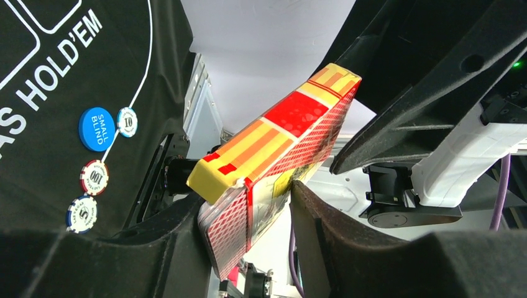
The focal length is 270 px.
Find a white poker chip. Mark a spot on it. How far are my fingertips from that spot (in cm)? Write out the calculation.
Where the fingertips would meet: pixel (254, 183), depth ≈ 14.9 cm
White poker chip: pixel (127, 117), depth ≈ 35.6 cm
Forward = object depth − fingertip depth = 35.6 − 14.9 = 20.7 cm
Right of the fingertips ≈ -17.3 cm
Down from the fingertips ≈ -6.3 cm
Straight-line distance = √(forward² + right² + down²) = √(20.7² + (-17.3)² + (-6.3)²) = 27.7 cm
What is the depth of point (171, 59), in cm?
46.2
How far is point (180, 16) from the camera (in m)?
0.51
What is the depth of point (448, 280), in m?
0.03
